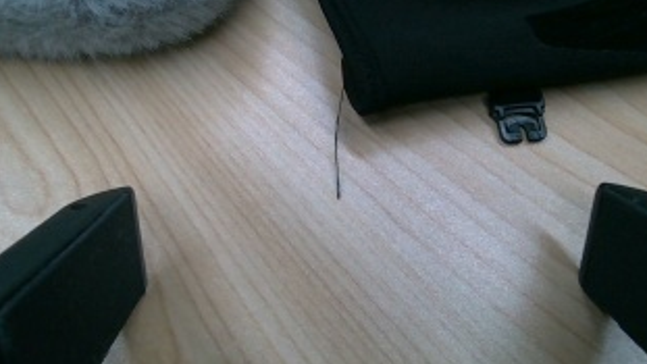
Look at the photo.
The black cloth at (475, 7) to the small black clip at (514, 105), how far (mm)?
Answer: Measured in 3D, the distance from the black cloth at (475, 7) to the small black clip at (514, 105) is 28 millimetres.
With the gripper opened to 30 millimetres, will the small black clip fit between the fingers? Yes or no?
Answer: Yes
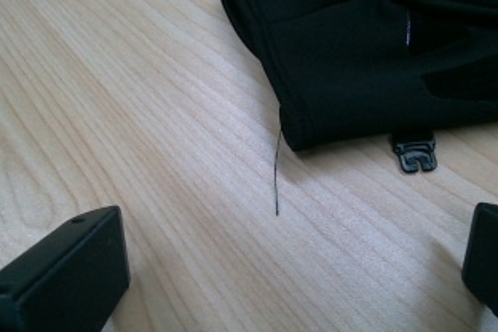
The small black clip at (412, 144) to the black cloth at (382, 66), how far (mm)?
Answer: Measured in 3D, the distance from the small black clip at (412, 144) to the black cloth at (382, 66) is 29 millimetres.
